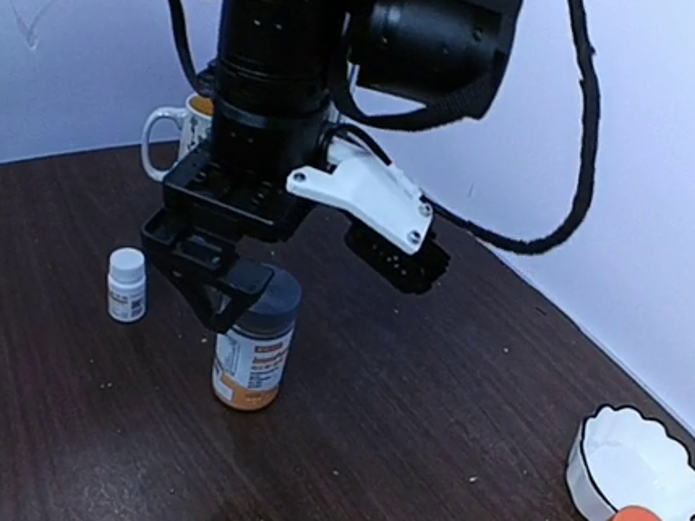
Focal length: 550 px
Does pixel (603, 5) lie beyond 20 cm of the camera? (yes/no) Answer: yes
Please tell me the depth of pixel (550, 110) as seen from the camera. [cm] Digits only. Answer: 64.1
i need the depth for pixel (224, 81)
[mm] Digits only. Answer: 236
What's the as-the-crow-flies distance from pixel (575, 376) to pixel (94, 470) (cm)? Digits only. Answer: 47.5
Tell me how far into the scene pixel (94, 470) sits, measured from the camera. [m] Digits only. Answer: 0.330
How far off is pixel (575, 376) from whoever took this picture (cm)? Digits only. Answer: 54.9
